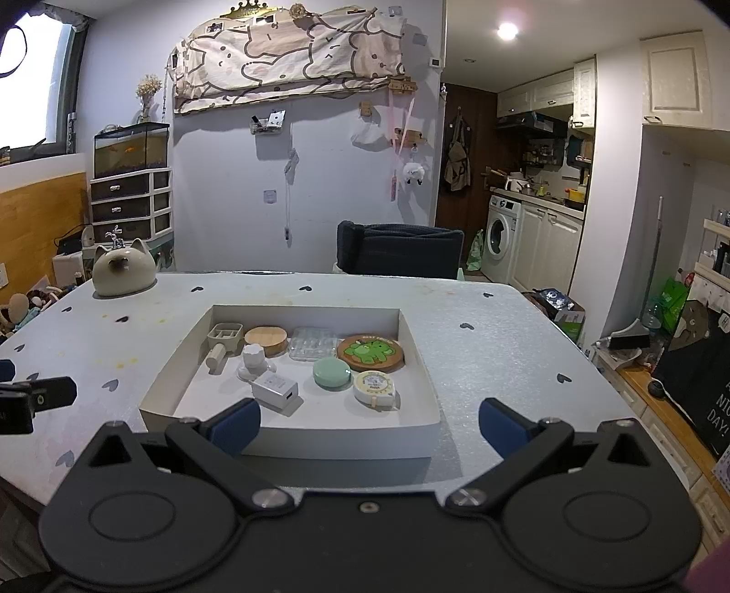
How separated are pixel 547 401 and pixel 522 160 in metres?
3.504

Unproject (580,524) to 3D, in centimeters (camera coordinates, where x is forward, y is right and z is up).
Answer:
(4.2, 3.5, -3.6)

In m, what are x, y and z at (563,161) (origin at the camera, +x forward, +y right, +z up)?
(2.510, 1.731, 1.407)

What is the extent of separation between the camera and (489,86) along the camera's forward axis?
2.664m

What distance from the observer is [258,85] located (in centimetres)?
104.1

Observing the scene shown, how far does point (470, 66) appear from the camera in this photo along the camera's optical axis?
2.192 m

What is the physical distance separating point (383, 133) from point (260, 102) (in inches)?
20.17

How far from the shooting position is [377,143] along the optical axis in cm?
121.7

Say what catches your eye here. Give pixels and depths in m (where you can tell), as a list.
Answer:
- mint round case (332, 373): 0.431 m
- white charger plug (275, 391): 0.376 m
- clear plastic case (314, 342)
- cat-shaped ceramic ornament (123, 269): 0.627 m
- wooden lid (265, 340)
- shallow white box (292, 440): 0.300 m

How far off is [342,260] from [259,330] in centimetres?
51.4

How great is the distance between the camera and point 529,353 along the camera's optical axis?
539 mm

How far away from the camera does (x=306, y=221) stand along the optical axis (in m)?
1.346

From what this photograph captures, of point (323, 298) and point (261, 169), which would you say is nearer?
point (323, 298)

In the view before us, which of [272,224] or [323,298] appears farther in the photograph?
[272,224]

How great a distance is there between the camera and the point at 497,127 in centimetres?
294.8

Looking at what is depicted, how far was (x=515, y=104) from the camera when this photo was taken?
2537mm

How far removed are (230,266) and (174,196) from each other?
1.377 ft

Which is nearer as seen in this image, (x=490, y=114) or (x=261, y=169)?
(x=261, y=169)
